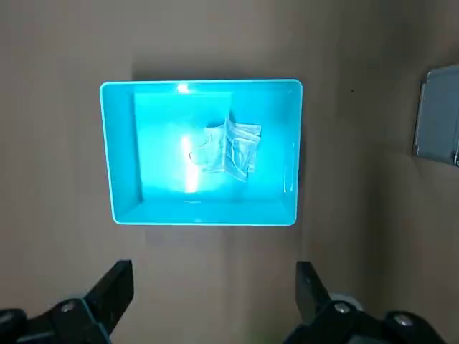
From the jaws, how far left or right is the blue box @ (x=209, y=221)?
=> Left 0.035 metres.
If the end effector should aim straight at the used mask @ (x=233, y=147), what in-plane move is needed?
=> Right 0.007 metres, then up 0.057 metres.
